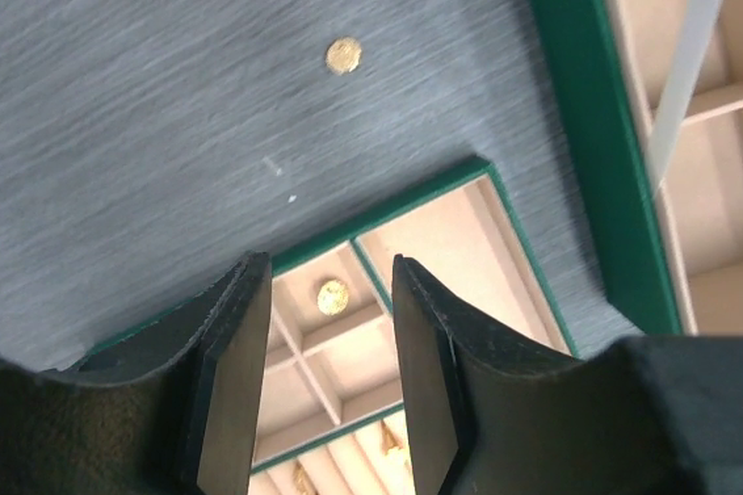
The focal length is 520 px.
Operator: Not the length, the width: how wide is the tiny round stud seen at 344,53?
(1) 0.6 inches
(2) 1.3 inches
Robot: 1
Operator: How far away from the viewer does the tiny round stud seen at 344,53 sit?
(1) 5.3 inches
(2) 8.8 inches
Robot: 2
